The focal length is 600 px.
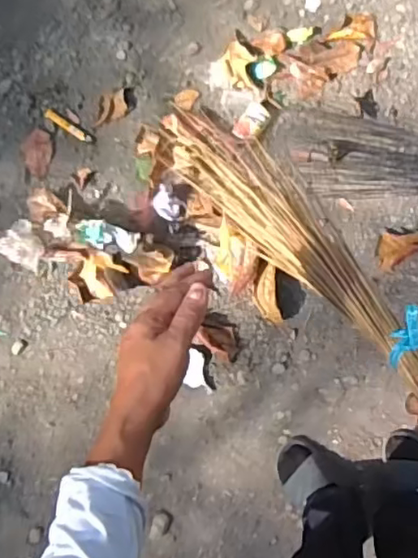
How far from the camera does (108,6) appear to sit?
141.8cm

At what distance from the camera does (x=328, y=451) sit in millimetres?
1229

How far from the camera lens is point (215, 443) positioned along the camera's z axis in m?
1.287

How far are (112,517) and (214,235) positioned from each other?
92.4cm

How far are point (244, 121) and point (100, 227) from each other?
1.258 feet

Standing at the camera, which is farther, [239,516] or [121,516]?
[239,516]

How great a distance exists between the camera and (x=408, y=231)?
124.4cm

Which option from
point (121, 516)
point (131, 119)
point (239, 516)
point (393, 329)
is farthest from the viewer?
point (131, 119)

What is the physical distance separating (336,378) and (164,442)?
399 mm

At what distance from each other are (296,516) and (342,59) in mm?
983

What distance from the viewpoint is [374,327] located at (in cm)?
60.3

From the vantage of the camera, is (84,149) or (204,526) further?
(84,149)

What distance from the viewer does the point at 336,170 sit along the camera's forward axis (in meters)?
1.287

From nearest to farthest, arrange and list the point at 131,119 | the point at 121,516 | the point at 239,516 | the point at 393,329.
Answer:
the point at 121,516 → the point at 393,329 → the point at 239,516 → the point at 131,119

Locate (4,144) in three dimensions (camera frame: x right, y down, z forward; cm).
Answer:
(-44.4, -29.5, 146.9)

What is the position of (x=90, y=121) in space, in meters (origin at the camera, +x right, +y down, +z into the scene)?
(-0.251, -0.347, 1.432)

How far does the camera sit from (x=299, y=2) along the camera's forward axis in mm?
1331

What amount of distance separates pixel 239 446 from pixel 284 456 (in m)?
0.100

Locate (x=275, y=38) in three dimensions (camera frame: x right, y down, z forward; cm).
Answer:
(15.3, -51.7, 132.9)

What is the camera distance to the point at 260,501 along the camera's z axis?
1.255m

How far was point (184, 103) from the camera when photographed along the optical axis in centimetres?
137.8

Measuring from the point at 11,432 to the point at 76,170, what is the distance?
1.961 feet
